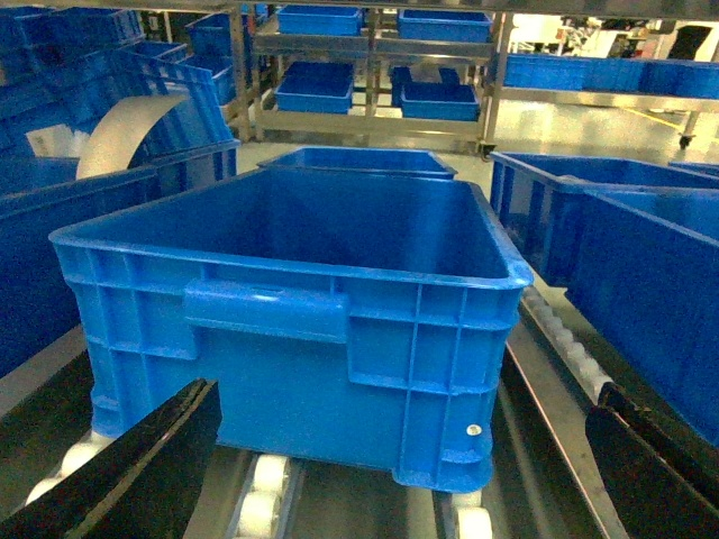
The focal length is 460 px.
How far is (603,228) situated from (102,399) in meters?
0.593

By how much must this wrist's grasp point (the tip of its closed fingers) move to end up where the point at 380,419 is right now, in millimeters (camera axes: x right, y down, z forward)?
(-1, 77, 222)

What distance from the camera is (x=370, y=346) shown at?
0.984ft

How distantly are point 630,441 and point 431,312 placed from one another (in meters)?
0.199

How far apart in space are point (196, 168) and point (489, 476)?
0.758m

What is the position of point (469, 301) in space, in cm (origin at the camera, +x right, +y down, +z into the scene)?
(6.1, 1.3, 27.9)

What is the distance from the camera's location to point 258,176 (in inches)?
26.51

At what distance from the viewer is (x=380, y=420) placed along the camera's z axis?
1.059 ft

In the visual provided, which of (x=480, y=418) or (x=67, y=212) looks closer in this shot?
(x=480, y=418)

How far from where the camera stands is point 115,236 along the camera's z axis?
0.364 meters

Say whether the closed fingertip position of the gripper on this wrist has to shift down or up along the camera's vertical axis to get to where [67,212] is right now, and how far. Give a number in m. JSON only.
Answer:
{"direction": "up", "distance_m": 0.098}

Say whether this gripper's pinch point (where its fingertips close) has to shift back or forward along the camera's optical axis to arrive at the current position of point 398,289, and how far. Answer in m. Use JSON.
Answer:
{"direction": "forward", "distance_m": 0.179}

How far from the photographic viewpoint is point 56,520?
0.062m

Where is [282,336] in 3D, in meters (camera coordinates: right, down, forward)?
(-0.054, 0.036, 0.284)

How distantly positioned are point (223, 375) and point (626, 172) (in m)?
1.094

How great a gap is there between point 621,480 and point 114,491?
0.091 meters

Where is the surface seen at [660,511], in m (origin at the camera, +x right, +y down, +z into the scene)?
(0.052, 0.041, 0.079)

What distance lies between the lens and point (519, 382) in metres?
0.460

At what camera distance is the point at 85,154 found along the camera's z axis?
25.95 inches

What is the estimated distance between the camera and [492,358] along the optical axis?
296 mm

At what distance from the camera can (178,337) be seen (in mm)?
320

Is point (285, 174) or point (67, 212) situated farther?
point (285, 174)

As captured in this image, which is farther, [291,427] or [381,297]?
[291,427]

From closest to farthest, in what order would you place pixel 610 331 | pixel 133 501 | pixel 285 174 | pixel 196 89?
1. pixel 133 501
2. pixel 610 331
3. pixel 285 174
4. pixel 196 89

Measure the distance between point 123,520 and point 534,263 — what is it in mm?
808

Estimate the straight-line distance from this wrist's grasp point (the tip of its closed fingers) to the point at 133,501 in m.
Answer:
0.056

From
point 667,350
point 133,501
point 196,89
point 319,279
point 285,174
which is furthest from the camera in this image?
point 196,89
